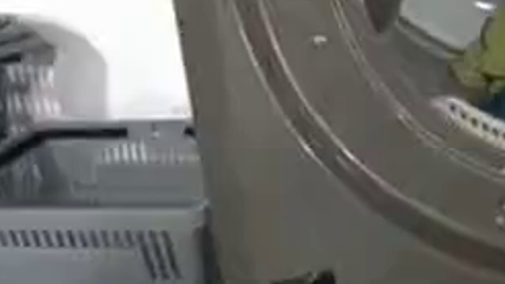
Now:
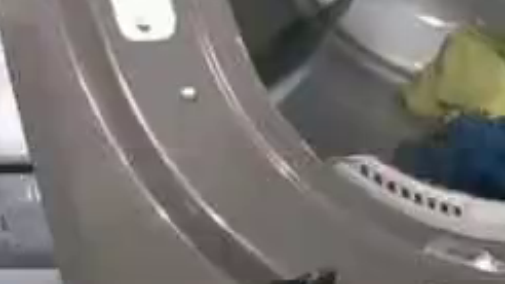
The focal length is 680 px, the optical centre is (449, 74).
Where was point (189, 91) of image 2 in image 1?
[321, 39]
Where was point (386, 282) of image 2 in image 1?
[472, 198]
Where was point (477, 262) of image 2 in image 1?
out of view
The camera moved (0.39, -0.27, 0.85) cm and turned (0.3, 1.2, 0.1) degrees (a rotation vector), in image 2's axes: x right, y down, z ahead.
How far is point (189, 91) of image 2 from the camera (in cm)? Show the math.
In image 1: (321, 39)
Lens distortion: small
Without the rotation = (321, 39) rotated by (-0.3, -1.2, -0.1) degrees = (306, 43)
Shift in x = 306 - 189 = 117 px
Pixels from centre = 306 - 449 = -143 px
Depth = (focal length × move right - pixels from centre × move ahead) / shift = (680 × 0.39 - (-143) × 0.85) / 117 = (265.2 - (-121.55)) / 117 = 386.75 / 117 = 3.3 cm
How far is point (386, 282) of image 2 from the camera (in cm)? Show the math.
In image 1: (472, 198)
Lens distortion: small
Without the rotation = (472, 198) rotated by (-0.3, -1.2, -0.1) degrees = (458, 202)
Shift in y = 202 - 282 = -80 px
Pixels from centre = 202 - 74 = 128 px
Depth = (focal length × move down - pixels from centre × move ahead) / shift = (680 × (-0.27) - 128 × 0.85) / (-80) = (-183.6 - 108.8) / (-80) = -292.4 / (-80) = 3.7 cm
